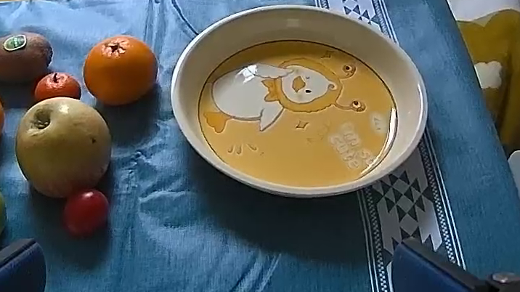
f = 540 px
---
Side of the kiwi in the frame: left.
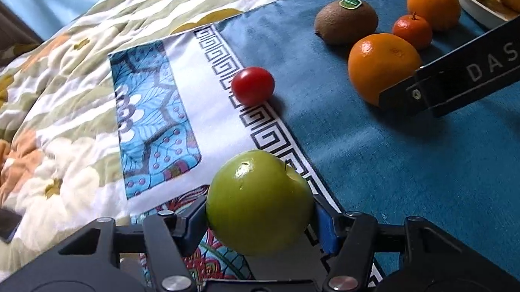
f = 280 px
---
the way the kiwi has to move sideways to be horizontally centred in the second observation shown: left.
